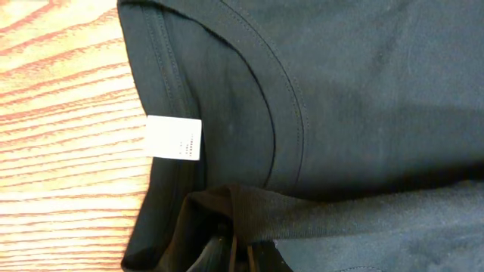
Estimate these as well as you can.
I'd like to know the width of the small white rectangular label @ x=175, y=137. I need it in centimetres. Number only.
3.5

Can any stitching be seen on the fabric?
Yes, lines of stitching run along the fabric.

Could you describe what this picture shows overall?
A dark piece of fabric, which looks like a garment, is spread over a pale surface with a wood-grain pattern. A small white tag sits near its left edge, and the cloth is bunched up toward the bottom, where dark gripper-like tips reach in.

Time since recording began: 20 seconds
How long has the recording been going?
The recording has been going for 20 seconds.

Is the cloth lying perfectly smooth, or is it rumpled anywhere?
Rumpled near the bottom

